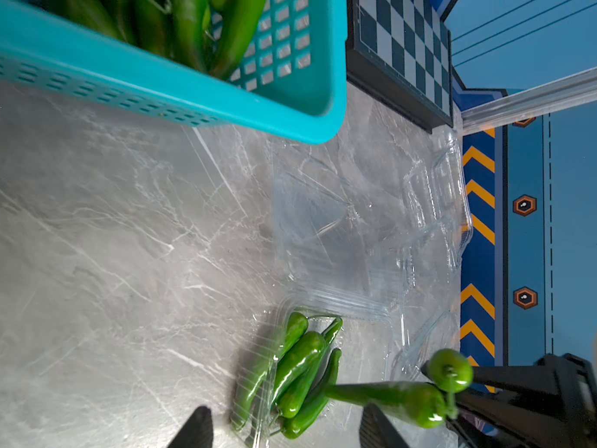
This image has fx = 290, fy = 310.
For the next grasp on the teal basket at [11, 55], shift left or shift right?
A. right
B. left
B. left

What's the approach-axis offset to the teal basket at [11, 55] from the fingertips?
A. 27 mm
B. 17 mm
A. 27 mm

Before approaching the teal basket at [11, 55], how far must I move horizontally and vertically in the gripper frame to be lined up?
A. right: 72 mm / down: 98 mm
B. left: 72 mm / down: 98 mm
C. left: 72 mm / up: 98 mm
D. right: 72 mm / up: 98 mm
C. left: 72 mm / up: 98 mm

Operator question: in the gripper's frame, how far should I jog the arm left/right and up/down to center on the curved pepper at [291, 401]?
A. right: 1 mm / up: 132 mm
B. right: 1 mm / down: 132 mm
B. right: 1 mm / down: 132 mm

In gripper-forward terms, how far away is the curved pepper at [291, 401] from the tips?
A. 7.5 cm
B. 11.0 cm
B. 11.0 cm

